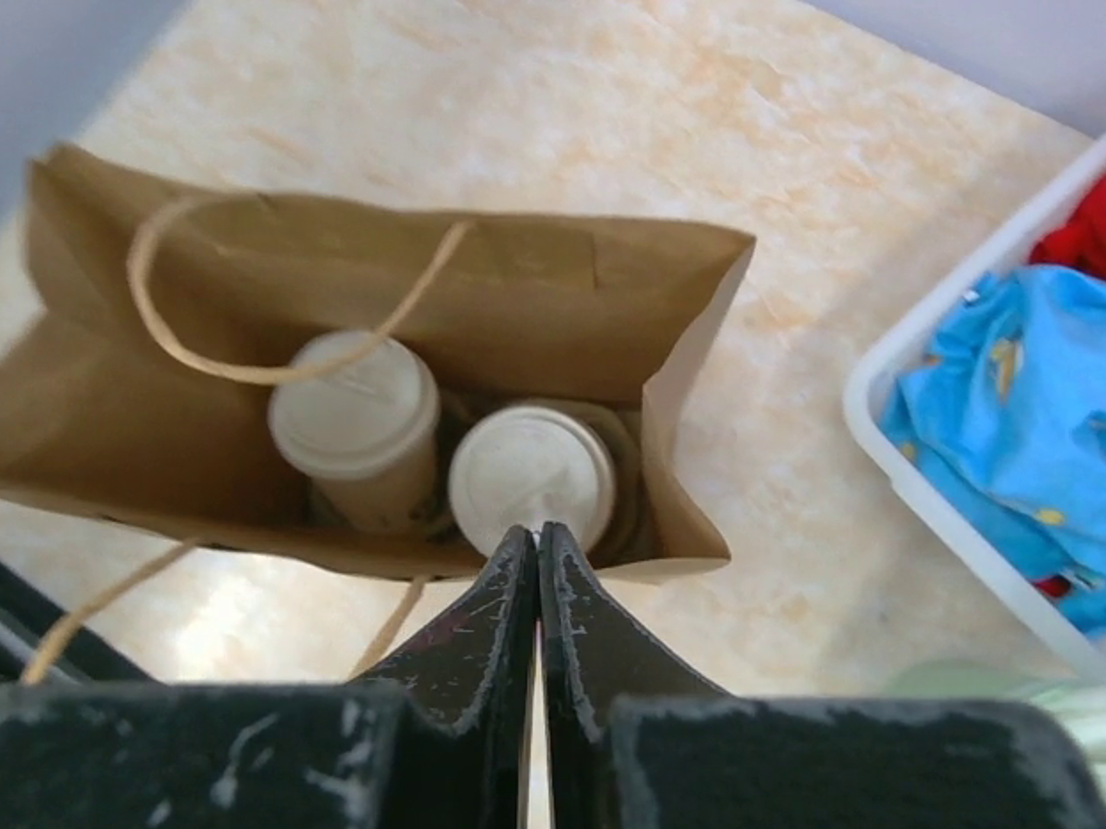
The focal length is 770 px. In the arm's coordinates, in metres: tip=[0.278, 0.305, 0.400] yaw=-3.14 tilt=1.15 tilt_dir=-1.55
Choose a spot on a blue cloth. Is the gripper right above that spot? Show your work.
Blue cloth: pixel (1050, 409)
Spot straight below the gripper: (576, 619)
Offset right in the image ≈ 0.262 m
Offset up in the image ≈ 0.106 m
Image right, in the arm's axes = (cos(yaw), sin(yaw)) = (cos(-3.14), sin(-3.14)) = (-1.000, -0.002)
Image up, in the arm's axes = (-sin(yaw), cos(yaw)) = (0.002, -1.000)
Move = offset right × image right + offset up × image up = 0.262 × (-1.000, -0.002) + 0.106 × (0.002, -1.000) = (-0.262, -0.107) m
New position = tip + move = (0.278, 0.305) + (-0.262, -0.107) = (0.016, 0.198) m
Length of the move = √((-0.262)² + (-0.107)²) = 0.283 m
Lined up (within 0.02 m)? 0.283 ≥ 0.02, so no
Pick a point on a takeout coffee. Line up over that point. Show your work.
Takeout coffee: pixel (531, 476)
Spot straight below the gripper: (576, 619)
Offset right in the image ≈ -0.021 m
Offset up in the image ≈ 0.068 m
Image right, in the arm's axes = (cos(yaw), sin(yaw)) = (cos(-3.14), sin(-3.14)) = (-1.000, -0.002)
Image up, in the arm's axes = (-sin(yaw), cos(yaw)) = (0.002, -1.000)
Move = offset right × image right + offset up × image up = -0.021 × (-1.000, -0.002) + 0.068 × (0.002, -1.000) = (0.021, -0.068) m
New position = tip + move = (0.278, 0.305) + (0.021, -0.068) = (0.299, 0.237) m
Length of the move = √(0.021² + (-0.068)²) = 0.071 m
Lined up to begin with (within 0.02 m)? 0.071 ≥ 0.02, so no
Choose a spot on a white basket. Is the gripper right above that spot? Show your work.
White basket: pixel (865, 380)
Spot straight below the gripper: (576, 619)
Offset right in the image ≈ 0.169 m
Offset up in the image ≈ 0.129 m
Image right, in the arm's axes = (cos(yaw), sin(yaw)) = (cos(-3.14), sin(-3.14)) = (-1.000, -0.002)
Image up, in the arm's axes = (-sin(yaw), cos(yaw)) = (0.002, -1.000)
Move = offset right × image right + offset up × image up = 0.169 × (-1.000, -0.002) + 0.129 × (0.002, -1.000) = (-0.169, -0.129) m
New position = tip + move = (0.278, 0.305) + (-0.169, -0.129) = (0.109, 0.176) m
Length of the move = √((-0.169)² + (-0.129)²) = 0.213 m
Lined up (within 0.02 m)? 0.213 ≥ 0.02, so no
